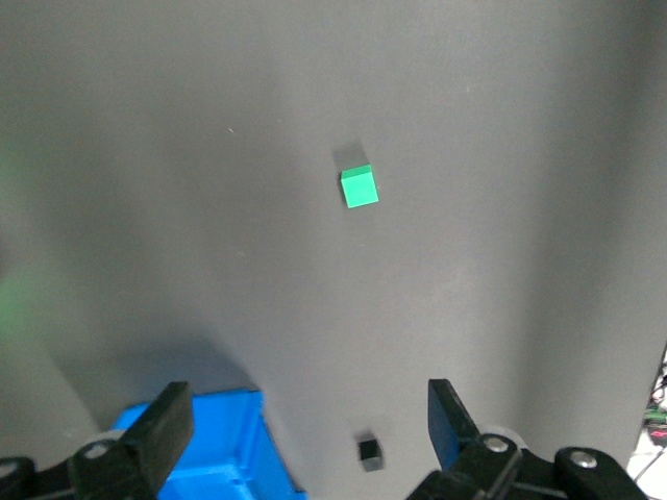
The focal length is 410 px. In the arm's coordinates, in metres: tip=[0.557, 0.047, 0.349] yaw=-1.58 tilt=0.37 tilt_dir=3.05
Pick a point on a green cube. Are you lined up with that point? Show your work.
Green cube: at (360, 188)
Where the gripper would land: (336, 174)
Error right in the picture ≈ 0.028 m
Error up in the picture ≈ -0.009 m
Picture right, in the arm's axes = (cos(yaw), sin(yaw)) = (cos(-1.58), sin(-1.58)) = (-0.009, -1.000)
Picture up, in the arm's axes = (-sin(yaw), cos(yaw)) = (1.000, -0.009)
Move = error right × picture right + error up × picture up = 0.028 × (-0.009, -1.000) + (-0.009) × (1.000, -0.009) = (-0.009, -0.028) m
New position = tip + move = (0.557, 0.047) + (-0.009, -0.028) = (0.548, 0.019) m
Distance to move = √((-0.009)² + (-0.028)²) = 0.029 m
Lined up (within 0.02 m)? 0.029 ≥ 0.02, so no
